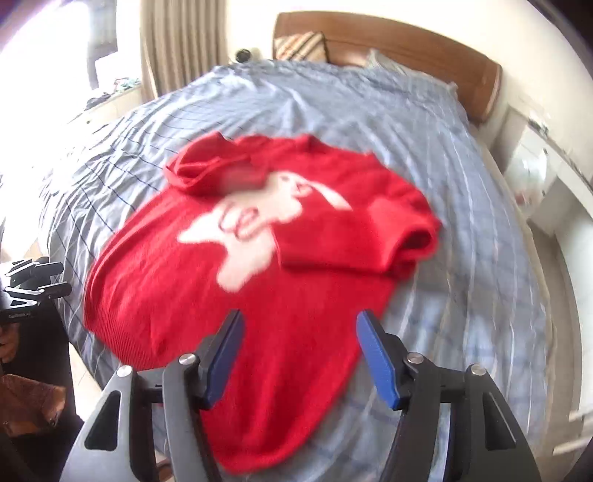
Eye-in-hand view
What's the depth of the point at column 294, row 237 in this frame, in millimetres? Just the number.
251
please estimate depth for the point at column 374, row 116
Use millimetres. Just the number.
595
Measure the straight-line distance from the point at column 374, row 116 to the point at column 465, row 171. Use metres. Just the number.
0.334
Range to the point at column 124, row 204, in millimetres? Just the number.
299
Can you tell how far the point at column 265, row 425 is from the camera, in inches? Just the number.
5.7
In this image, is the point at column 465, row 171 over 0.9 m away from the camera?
Nope
